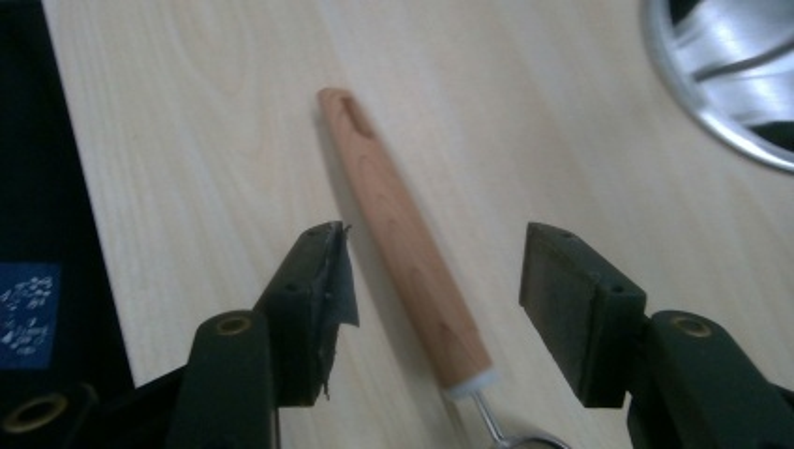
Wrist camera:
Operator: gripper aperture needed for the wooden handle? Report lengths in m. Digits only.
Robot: 0.020
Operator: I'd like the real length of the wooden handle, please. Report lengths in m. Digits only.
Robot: 0.126
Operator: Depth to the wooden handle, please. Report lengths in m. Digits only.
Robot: 0.140
